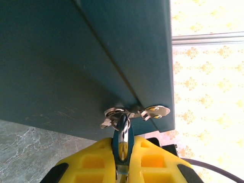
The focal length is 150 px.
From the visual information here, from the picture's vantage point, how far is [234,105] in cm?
56.4

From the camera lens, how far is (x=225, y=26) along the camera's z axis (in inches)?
22.63

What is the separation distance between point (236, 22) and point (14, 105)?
2.373 ft

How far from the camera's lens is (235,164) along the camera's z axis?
0.522 meters

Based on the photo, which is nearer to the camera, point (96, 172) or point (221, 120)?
point (96, 172)

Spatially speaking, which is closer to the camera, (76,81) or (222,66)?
(76,81)

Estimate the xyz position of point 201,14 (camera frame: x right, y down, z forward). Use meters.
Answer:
(0.294, -0.279, 0.533)

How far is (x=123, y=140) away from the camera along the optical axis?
76 millimetres

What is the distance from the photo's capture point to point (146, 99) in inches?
2.94

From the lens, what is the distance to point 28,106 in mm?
87

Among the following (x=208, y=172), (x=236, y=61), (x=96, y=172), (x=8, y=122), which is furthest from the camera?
(x=236, y=61)

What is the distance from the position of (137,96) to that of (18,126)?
105 mm

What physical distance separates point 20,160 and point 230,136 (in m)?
0.653

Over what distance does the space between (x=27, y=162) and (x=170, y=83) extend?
0.449 ft

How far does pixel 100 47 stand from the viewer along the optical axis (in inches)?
1.86

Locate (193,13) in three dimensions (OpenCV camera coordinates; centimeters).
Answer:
(26.5, -28.3, 53.3)

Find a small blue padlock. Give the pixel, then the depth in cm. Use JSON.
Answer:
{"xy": [123, 131], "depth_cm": 7.7}

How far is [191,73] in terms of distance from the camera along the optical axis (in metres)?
0.645
